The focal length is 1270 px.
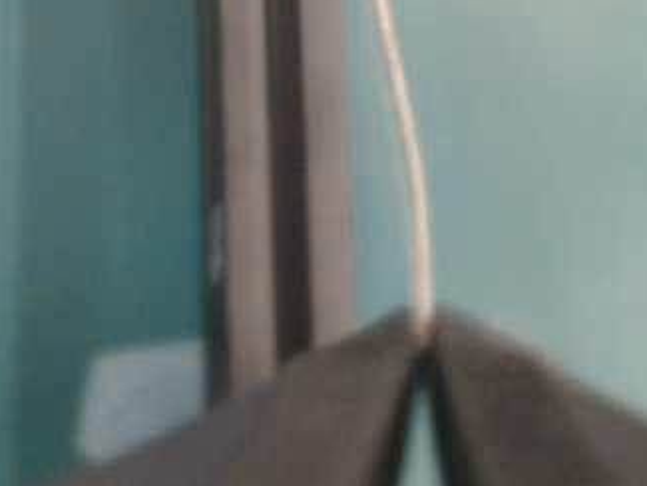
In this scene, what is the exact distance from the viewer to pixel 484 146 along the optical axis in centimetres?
24.8

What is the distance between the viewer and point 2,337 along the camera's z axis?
8.24 inches

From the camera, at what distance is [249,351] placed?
18.5cm

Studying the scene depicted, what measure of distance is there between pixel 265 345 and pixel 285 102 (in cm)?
3.9

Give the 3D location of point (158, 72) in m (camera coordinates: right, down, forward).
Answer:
(-0.030, -0.031, 0.232)

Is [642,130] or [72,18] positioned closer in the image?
[72,18]

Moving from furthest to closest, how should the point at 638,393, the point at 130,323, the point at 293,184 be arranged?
the point at 638,393 > the point at 130,323 > the point at 293,184

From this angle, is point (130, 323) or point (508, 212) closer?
point (130, 323)

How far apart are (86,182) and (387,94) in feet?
0.201

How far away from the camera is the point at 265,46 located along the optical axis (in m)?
0.201

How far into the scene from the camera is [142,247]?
0.221 meters

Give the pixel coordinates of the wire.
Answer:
(403, 126)

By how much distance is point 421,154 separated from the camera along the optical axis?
0.798 ft

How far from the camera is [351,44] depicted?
0.246m

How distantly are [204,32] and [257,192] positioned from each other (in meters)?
0.030

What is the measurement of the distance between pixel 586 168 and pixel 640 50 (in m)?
0.032

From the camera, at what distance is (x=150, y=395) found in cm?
21.2

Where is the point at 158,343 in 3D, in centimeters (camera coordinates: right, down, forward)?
(-2.8, 1.7, 21.6)
